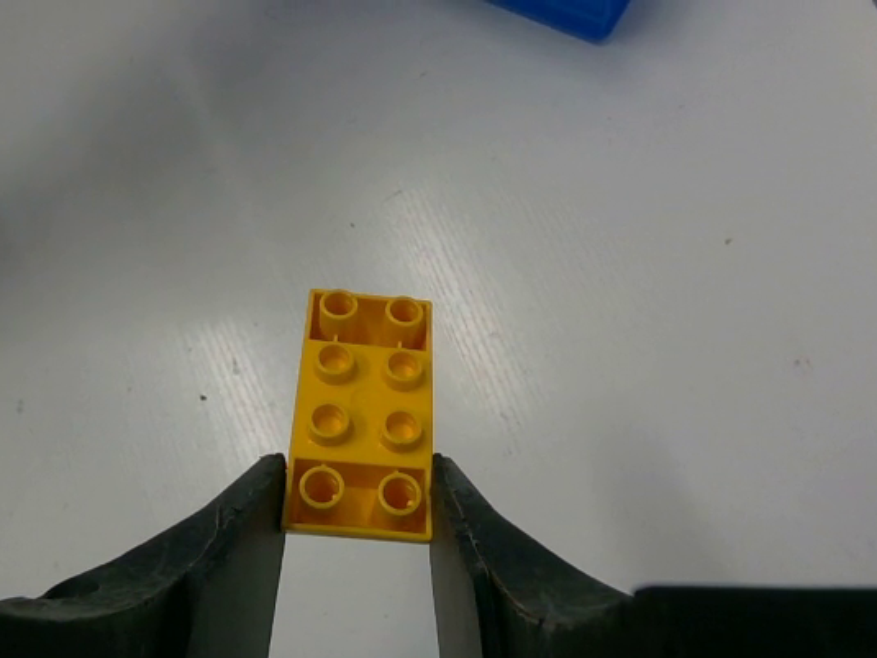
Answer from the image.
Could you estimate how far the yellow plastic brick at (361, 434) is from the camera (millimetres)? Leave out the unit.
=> 141
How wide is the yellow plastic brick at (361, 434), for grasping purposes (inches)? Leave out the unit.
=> 1.2
